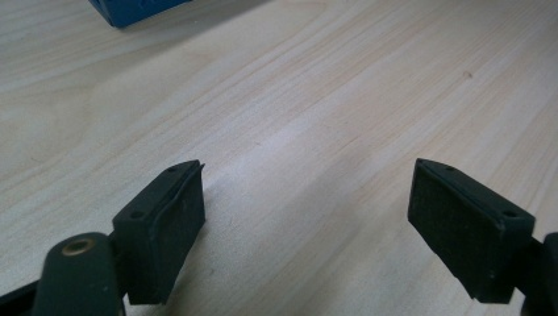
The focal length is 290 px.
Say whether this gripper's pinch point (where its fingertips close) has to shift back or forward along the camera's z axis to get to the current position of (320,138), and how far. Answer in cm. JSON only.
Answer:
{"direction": "forward", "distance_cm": 1.9}

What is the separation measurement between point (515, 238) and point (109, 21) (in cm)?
17.0

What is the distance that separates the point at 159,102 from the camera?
0.124 meters

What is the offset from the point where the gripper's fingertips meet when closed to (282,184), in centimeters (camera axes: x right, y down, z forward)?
(-0.9, 0.5, 0.6)

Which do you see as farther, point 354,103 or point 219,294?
point 354,103

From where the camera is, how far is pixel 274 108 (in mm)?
133

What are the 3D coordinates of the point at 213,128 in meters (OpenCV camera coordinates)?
(-0.028, -0.013, 0.124)

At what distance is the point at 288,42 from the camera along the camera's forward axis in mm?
152

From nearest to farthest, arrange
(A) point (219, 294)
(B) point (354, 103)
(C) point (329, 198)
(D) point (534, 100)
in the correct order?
(A) point (219, 294)
(C) point (329, 198)
(B) point (354, 103)
(D) point (534, 100)

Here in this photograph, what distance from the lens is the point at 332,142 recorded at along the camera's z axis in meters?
0.131

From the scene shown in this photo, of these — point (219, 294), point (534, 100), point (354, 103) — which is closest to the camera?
point (219, 294)

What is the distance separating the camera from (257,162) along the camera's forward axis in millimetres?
120

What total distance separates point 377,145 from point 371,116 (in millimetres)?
16

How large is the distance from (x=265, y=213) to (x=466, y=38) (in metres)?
0.175

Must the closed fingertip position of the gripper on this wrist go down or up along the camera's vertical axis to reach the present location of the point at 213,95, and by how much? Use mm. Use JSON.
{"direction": "up", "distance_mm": 35}

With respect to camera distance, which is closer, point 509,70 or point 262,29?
point 262,29

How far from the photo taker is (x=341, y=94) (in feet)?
0.473

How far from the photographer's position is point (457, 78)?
16.5 cm

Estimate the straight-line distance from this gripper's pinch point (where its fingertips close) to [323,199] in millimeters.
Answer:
15

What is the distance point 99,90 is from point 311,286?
11.8 centimetres

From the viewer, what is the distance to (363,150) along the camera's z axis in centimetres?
13.2

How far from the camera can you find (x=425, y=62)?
0.166 metres

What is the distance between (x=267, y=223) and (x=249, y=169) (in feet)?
0.077

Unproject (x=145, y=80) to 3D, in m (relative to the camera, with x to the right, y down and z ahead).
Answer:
(-0.059, -0.034, 0.127)

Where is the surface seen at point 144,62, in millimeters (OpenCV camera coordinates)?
(-62, -44, 131)

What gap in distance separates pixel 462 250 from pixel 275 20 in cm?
14.0
